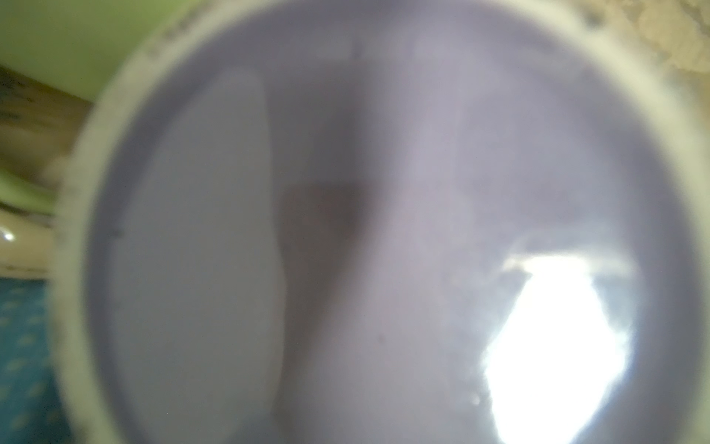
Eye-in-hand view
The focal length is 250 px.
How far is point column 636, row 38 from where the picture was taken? 9.7 cm
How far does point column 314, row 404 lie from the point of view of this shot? 7.1 cm
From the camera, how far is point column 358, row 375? 6.5 cm
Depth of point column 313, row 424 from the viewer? 6.4 cm
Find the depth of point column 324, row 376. 6.5 cm
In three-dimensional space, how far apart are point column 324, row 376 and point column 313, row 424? 1.1 cm
